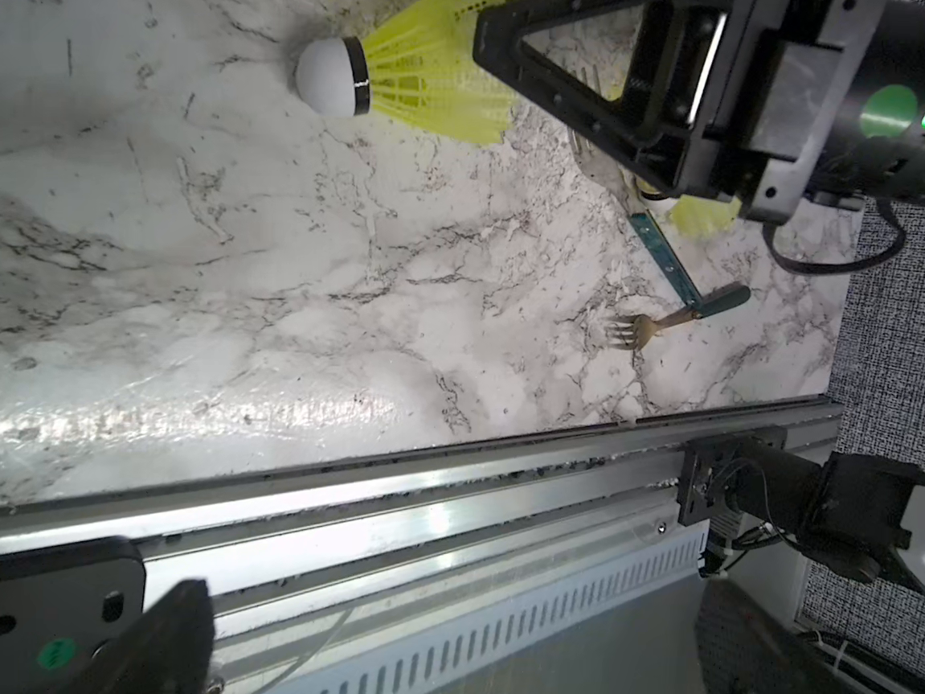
sideways move to the end shuttlecock:
4.2 centimetres to the left
TCP approach distance the end shuttlecock:
15.0 centimetres
wrist image vertical delta from the gripper axis to the end shuttlecock:
7.0 centimetres up
